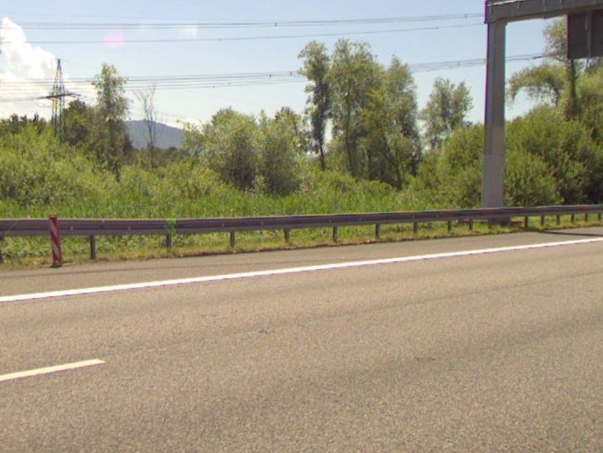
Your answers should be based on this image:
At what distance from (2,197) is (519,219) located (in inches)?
716

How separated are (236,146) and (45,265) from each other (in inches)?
1218

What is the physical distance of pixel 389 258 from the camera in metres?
17.3

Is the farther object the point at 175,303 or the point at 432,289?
the point at 432,289

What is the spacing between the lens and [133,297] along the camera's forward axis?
10781 mm

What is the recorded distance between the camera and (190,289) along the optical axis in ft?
38.0

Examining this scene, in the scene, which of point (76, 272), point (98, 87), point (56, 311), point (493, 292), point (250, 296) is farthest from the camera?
point (98, 87)

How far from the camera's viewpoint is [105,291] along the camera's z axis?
443 inches

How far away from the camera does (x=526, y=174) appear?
140 feet

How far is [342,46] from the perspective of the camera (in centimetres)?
7313

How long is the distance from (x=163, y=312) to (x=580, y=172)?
4072cm

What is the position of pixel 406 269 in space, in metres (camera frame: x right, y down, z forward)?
(1.69, 0.69, 15.15)

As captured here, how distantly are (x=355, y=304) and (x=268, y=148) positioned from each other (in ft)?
115

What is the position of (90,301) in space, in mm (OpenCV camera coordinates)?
(-2631, 914, 10356)

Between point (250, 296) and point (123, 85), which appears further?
point (123, 85)

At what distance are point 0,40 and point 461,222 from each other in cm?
2416

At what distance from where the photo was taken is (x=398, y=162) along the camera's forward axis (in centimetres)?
6535

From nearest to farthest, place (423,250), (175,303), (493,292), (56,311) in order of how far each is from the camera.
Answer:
(56,311) < (175,303) < (493,292) < (423,250)

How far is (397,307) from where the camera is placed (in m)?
10.5

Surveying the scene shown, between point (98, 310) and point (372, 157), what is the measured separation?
235 ft

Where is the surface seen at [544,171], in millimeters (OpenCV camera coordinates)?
(10934, -2507, 42559)

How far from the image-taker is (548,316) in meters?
10.3
